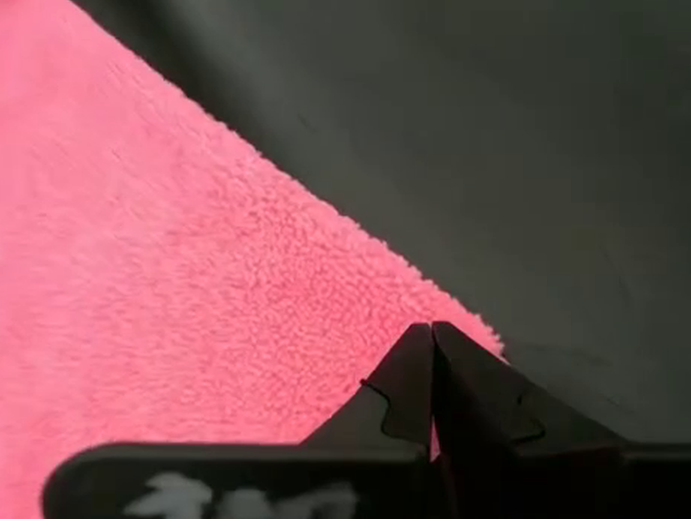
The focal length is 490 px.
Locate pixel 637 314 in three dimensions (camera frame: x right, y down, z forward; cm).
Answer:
(6.9, 1.3, 10.9)

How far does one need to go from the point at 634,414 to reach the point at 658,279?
3.2 cm

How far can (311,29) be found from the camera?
171mm

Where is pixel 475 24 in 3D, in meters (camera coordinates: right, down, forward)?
(0.041, -0.074, 0.150)

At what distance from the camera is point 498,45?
0.145 metres

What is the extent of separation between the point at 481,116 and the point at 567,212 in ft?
0.126

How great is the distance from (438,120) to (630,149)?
5.3 centimetres

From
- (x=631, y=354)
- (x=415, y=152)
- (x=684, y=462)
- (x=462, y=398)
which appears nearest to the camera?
(x=684, y=462)

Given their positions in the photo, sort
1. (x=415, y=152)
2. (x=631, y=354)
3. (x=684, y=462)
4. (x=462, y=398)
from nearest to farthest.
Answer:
(x=684, y=462), (x=462, y=398), (x=631, y=354), (x=415, y=152)

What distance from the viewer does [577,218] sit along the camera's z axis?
121 mm

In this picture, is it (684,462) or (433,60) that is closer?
(684,462)

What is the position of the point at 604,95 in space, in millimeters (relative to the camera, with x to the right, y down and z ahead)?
(72, -46, 129)

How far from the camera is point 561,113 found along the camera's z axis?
0.131 m

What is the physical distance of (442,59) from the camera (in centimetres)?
15.0

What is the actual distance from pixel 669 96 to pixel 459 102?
0.184 ft

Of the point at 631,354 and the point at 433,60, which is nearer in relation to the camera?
the point at 631,354

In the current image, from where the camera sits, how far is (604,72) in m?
0.131

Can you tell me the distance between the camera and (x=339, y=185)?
0.144 metres

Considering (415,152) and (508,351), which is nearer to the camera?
(508,351)

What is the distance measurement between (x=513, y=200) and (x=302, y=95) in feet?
0.257

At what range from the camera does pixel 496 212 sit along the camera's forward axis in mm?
128

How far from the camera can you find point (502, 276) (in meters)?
0.122
